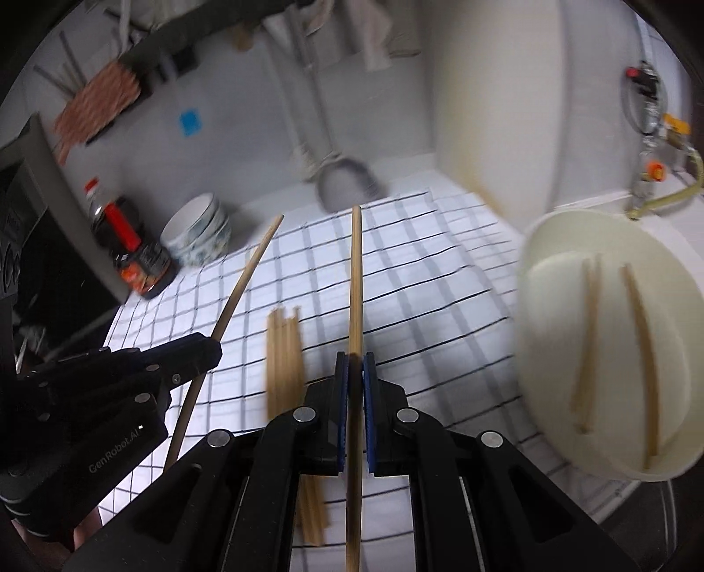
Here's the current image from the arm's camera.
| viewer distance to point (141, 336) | 0.348 metres. |
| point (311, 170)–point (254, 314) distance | 0.268 metres. |
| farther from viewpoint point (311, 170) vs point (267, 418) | Point (311, 170). |
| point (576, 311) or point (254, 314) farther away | Point (254, 314). |
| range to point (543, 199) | 0.249 metres. |
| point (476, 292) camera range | 0.267 metres. |
